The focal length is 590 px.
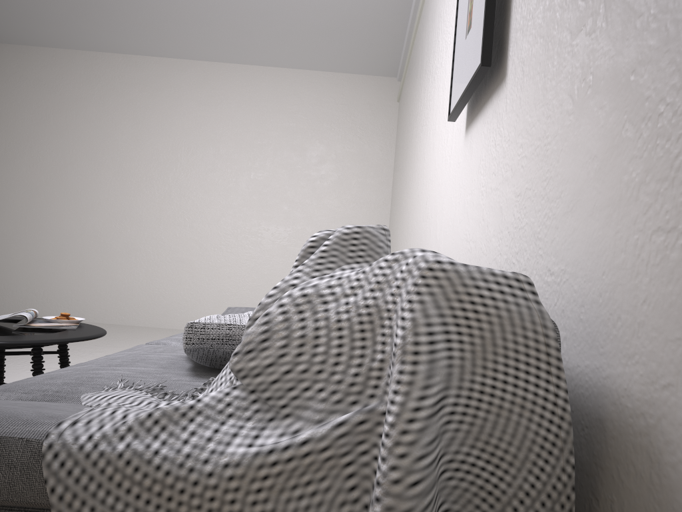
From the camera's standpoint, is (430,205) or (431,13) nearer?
(430,205)

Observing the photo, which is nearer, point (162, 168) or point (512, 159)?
point (512, 159)

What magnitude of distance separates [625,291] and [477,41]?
1.14 m

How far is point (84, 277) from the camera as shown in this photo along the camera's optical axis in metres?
6.95

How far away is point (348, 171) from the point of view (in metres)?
7.06

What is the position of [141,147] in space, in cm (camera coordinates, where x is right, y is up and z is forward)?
(-265, 130, 702)

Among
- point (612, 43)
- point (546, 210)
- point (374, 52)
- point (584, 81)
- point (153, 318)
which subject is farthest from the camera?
point (153, 318)

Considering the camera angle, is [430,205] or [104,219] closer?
[430,205]

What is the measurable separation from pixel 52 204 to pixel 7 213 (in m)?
0.54

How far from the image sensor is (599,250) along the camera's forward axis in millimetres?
901

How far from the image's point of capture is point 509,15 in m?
1.64

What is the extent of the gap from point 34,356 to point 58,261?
544 cm

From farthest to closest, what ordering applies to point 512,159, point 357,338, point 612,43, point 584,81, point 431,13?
point 431,13
point 512,159
point 584,81
point 612,43
point 357,338

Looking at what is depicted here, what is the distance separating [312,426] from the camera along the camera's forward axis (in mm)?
783

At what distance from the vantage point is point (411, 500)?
663 mm

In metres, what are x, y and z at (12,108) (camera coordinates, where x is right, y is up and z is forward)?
(-4.18, 1.76, 7.01)

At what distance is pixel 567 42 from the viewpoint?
1128 mm

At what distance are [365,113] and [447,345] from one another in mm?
6587

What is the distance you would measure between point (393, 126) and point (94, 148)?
3.57 metres

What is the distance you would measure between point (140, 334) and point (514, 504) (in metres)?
5.97

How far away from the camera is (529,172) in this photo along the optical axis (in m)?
1.32

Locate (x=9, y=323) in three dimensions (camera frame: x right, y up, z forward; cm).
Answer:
(-148, -28, 246)

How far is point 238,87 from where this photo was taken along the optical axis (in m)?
7.07
